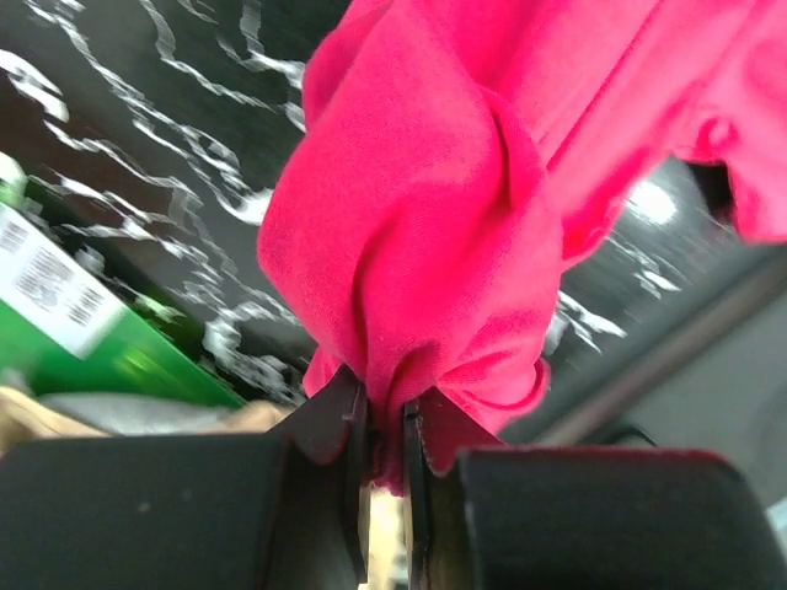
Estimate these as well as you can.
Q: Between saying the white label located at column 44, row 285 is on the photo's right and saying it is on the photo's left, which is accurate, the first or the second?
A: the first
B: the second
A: B
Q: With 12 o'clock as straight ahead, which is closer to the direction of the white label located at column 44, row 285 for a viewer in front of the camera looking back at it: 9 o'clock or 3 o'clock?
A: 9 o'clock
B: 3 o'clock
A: B
